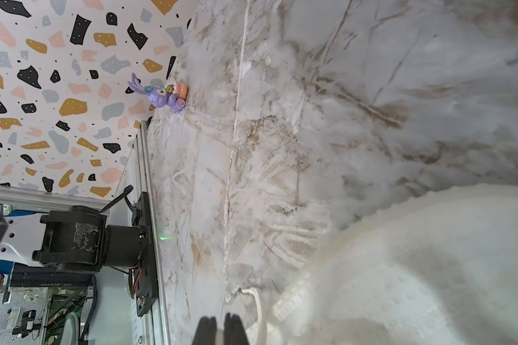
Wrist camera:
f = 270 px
For the small purple toy @ 160,98 to get to the shoe @ 446,295, it must be dragged across the image to the right.
the depth move for the shoe @ 446,295 to reach the small purple toy @ 160,98, relative to the camera, is farther
Toward the small purple toy @ 160,98, the shoe @ 446,295 must move in the image in this vertical direction: up.
